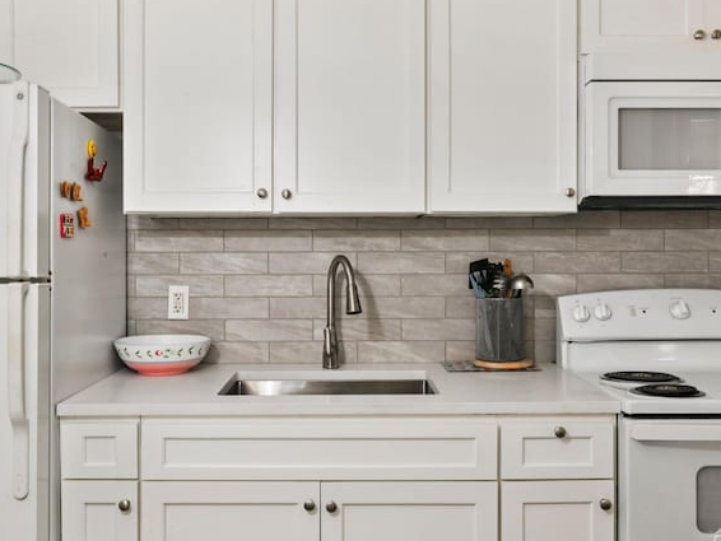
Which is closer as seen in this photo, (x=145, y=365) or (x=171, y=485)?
(x=171, y=485)

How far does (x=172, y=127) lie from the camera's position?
203 centimetres

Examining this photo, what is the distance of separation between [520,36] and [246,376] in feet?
4.61

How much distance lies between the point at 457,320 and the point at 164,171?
112cm

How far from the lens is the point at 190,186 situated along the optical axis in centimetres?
204

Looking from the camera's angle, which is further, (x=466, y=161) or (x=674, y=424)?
(x=466, y=161)

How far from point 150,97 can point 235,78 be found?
0.86 ft

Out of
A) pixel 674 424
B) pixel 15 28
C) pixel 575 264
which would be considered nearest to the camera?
pixel 674 424

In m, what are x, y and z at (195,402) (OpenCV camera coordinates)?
(-0.44, 0.35, 1.77)

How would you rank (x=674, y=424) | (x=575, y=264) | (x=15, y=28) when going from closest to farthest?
(x=674, y=424) → (x=15, y=28) → (x=575, y=264)

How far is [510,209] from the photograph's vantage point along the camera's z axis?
2067 mm

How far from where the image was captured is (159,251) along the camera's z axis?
237cm

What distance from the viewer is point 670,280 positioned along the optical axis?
7.86 ft

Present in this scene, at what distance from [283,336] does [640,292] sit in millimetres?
1244

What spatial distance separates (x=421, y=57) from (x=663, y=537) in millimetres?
1498

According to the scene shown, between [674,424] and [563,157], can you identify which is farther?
[563,157]

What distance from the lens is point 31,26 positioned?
2.01 meters

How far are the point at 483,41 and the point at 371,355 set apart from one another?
3.69ft

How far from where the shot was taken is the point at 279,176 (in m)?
2.05

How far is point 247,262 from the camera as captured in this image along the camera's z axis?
2376 millimetres

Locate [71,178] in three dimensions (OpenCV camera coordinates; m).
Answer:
(-0.81, -0.26, 1.85)

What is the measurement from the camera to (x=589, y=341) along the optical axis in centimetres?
223

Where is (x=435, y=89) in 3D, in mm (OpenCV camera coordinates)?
(230, -559, 2048)
